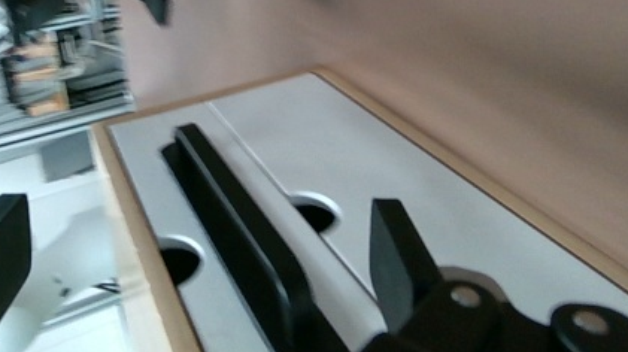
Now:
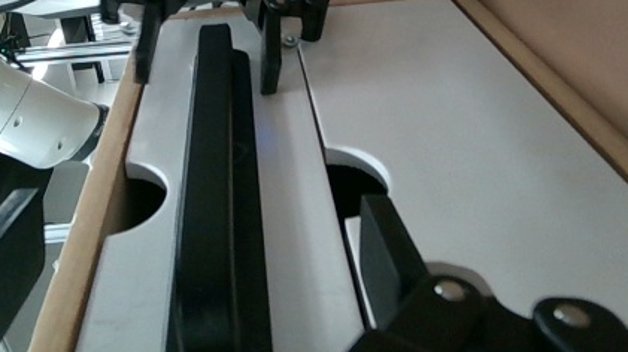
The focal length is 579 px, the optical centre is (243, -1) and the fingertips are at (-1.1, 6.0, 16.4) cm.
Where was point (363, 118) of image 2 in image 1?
[301, 171]
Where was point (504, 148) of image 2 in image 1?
[391, 171]
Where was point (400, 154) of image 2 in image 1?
[337, 190]
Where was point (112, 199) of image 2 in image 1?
[163, 263]
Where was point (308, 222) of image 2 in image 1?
[305, 246]
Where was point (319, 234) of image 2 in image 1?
[316, 249]
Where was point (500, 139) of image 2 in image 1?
[386, 166]
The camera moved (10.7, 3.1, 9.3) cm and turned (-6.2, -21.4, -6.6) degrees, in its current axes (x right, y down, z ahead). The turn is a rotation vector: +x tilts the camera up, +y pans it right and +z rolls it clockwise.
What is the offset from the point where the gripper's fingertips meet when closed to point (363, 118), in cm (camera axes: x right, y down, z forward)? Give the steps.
Same point in image 1: (301, 171)
Lens distortion: small
Without the rotation = (301, 171) rotated by (6.2, 21.4, 6.6) degrees = (514, 138)
Disparity in x = 514 - 363 = 151 px
Pixels from centre = 514 - 243 = 271 px
Depth = (focal length * move right - pixels from centre * move ahead) / disparity = (579 * 10.7 - 271 * 9.3) / 151 = (6195.3 - 2520.3) / 151 = 3675 / 151 = 24.3 cm
Right of the camera = (x - centre x) * depth / focal length = (363 - 243) * 24.3 / 579 = 5.0 cm
Down from the camera = (y - centre y) * depth / focal length = (118 - (-1)) * 24.3 / 579 = 5.0 cm
From the fingertips = (right, down, depth) - fingertips = (5.0, 5.0, 24.3) - (-1.1, 6.0, 16.4) = (6.1, -1.0, 7.9) cm
Between the fingers? no
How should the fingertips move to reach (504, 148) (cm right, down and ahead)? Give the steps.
Same point in image 1: (391, 171)
Lens distortion: small
Without the rotation = (391, 171) rotated by (6.2, 21.4, 6.6) degrees = (627, 160)
Disparity in x = 627 - 504 = 123 px
Pixels from centre = 627 - 243 = 384 px
Depth = (focal length * move right - pixels from centre * move ahead) / disparity = (579 * 10.7 - 384 * 9.3) / 123 = (6195.3 - 3571.2) / 123 = 2624.1 / 123 = 21.3 cm
Right of the camera = (x - centre x) * depth / focal length = (504 - 243) * 21.3 / 579 = 9.6 cm
Down from the camera = (y - centre y) * depth / focal length = (148 - (-1)) * 21.3 / 579 = 5.5 cm
From the fingertips = (right, down, depth) - fingertips = (9.6, 5.5, 21.3) - (-1.1, 6.0, 16.4) = (10.7, -0.5, 4.9) cm
Between the fingers? no
